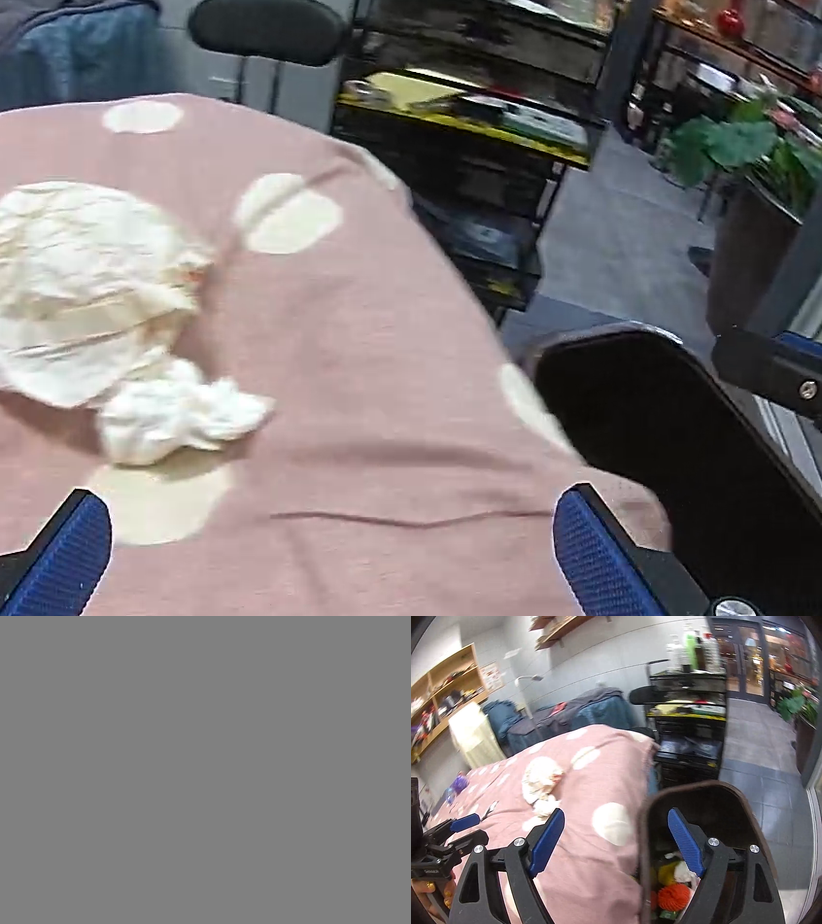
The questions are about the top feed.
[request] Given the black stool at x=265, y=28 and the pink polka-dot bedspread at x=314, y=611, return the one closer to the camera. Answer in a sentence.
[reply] Of the black stool at x=265, y=28 and the pink polka-dot bedspread at x=314, y=611, the shallower in depth is the pink polka-dot bedspread.
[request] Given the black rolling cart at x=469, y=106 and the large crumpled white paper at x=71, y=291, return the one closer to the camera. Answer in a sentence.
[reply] Of the black rolling cart at x=469, y=106 and the large crumpled white paper at x=71, y=291, the shallower in depth is the large crumpled white paper.
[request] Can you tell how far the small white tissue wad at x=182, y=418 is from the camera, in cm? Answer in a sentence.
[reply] From where the picture was taken, the small white tissue wad at x=182, y=418 is about 25.1 cm away.
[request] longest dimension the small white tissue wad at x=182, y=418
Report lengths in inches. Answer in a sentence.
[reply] In the real world, the longest dimension of the small white tissue wad at x=182, y=418 is about 2.8 in.
